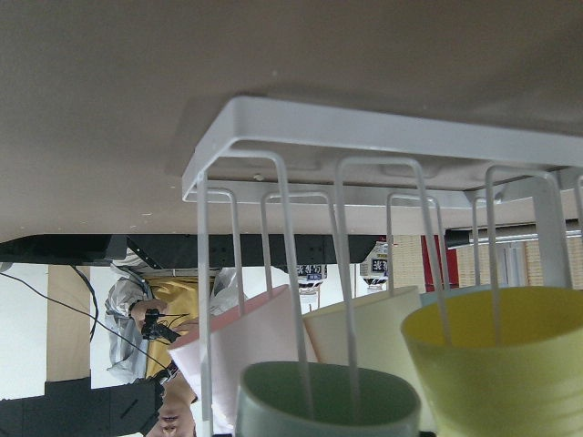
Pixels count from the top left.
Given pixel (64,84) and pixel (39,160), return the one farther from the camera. Pixel (39,160)
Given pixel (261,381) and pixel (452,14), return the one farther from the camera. Pixel (261,381)
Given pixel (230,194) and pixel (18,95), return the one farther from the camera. Pixel (230,194)
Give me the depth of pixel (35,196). About 11.4 inches
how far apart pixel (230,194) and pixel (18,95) About 5.5 inches
